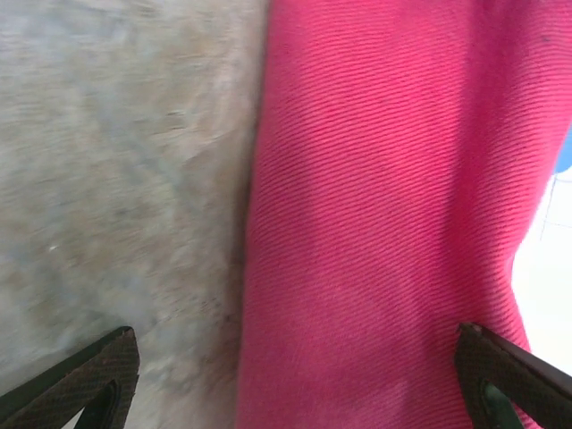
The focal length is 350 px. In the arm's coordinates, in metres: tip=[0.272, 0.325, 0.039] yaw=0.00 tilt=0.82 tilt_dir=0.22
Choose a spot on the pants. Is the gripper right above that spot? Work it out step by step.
Pants: at (383, 223)
Going straight down, the gripper lands at: (273, 330)
Gap right in the picture ~ 0.027 m
Gap up in the picture ~ 0.030 m
Picture right, in the arm's axes = (cos(yaw), sin(yaw)) = (cos(0.00), sin(0.00)) = (1.000, 0.000)
Picture up, in the arm's axes = (-sin(yaw), cos(yaw)) = (0.000, 1.000)
Move = gap right * picture right + gap up * picture up = 0.027 * (1.000, 0.000) + 0.030 * (0.000, 1.000) = (0.027, 0.030) m
Goal = tip + move = (0.272, 0.325) + (0.027, 0.030) = (0.299, 0.355) m
Length of the move = sqrt(0.027**2 + 0.030**2) = 0.040 m
Lined up (within 0.02 m)? 0.040 >= 0.02, so no
